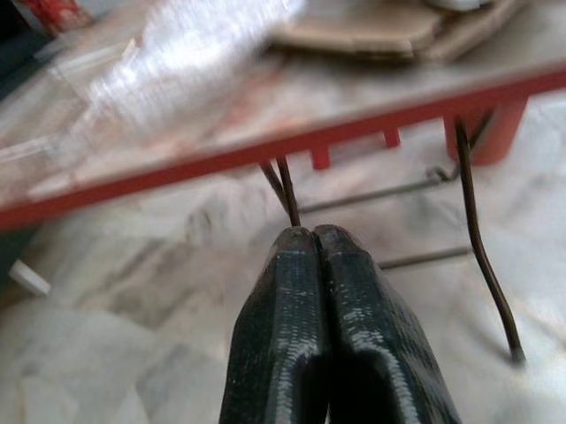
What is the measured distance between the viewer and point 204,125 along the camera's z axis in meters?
0.218

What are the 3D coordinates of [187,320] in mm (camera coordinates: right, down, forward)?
(-274, 300, 1004)

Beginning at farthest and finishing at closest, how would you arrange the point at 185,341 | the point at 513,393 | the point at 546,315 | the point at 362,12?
the point at 185,341, the point at 546,315, the point at 513,393, the point at 362,12

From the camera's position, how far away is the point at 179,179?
21.1cm

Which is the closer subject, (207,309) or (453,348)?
(453,348)

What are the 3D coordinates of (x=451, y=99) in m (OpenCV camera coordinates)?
(0.086, -0.059, 0.181)

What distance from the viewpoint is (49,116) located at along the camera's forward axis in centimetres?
30.3

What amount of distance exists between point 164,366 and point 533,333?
0.871 metres

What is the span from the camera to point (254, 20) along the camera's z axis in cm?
23.1

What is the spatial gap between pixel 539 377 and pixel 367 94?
78.9 centimetres

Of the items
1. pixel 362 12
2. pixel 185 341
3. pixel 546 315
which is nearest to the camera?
pixel 362 12

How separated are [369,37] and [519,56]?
0.257ft

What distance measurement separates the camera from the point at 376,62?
0.217 metres

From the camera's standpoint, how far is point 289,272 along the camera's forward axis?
0.067 metres

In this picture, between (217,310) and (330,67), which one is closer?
(330,67)

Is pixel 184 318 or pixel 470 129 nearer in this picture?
pixel 470 129

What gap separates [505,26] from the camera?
0.208 m

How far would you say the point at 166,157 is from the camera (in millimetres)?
204

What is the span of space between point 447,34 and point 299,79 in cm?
8.9

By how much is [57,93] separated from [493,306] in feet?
2.994

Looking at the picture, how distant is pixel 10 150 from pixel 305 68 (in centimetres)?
22.6

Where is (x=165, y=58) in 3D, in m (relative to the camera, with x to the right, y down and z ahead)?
(-0.075, -0.098, 0.225)

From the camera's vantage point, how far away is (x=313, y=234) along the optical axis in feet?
0.307
